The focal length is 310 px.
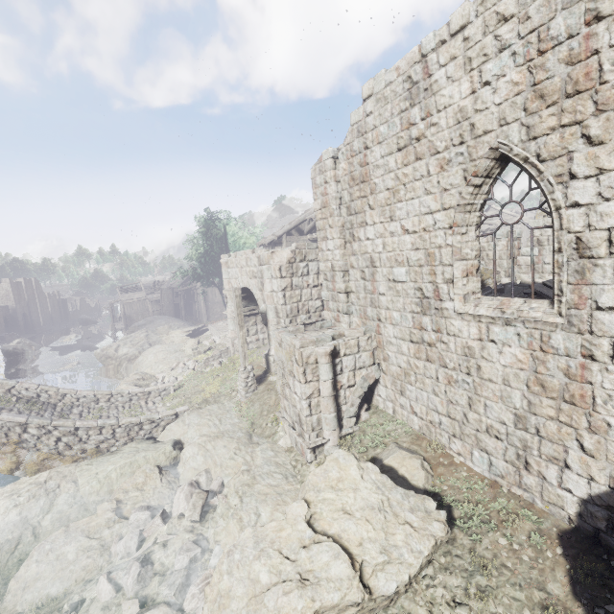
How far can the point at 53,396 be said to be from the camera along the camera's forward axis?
46.0 feet

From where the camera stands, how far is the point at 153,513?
868 centimetres

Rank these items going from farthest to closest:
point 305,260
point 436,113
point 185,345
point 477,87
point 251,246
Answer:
point 251,246 → point 185,345 → point 305,260 → point 436,113 → point 477,87

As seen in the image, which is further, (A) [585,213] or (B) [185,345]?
(B) [185,345]

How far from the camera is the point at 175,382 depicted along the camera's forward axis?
19109 millimetres

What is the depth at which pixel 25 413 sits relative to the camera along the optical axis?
12.2m

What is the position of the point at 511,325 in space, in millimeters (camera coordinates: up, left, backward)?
(-370, -4055, -6078)

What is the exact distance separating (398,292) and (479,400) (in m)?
3.29

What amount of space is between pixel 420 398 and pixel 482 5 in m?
8.49

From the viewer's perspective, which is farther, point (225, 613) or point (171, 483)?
point (171, 483)

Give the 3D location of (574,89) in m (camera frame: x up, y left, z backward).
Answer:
(3.32, -4.08, -4.69)

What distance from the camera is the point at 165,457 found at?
10.9 m

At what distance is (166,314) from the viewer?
181 ft

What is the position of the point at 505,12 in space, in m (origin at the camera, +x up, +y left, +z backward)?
(5.11, -3.45, -5.34)

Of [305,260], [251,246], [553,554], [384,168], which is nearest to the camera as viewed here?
[553,554]

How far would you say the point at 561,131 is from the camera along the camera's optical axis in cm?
490

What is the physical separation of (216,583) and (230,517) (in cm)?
257

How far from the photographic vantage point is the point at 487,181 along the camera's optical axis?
247 inches

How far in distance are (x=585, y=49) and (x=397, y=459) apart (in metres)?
8.29

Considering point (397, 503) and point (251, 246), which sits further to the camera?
point (251, 246)

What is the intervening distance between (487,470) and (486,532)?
4.31ft

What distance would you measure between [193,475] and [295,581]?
254 inches

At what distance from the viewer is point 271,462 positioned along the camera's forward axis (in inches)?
373
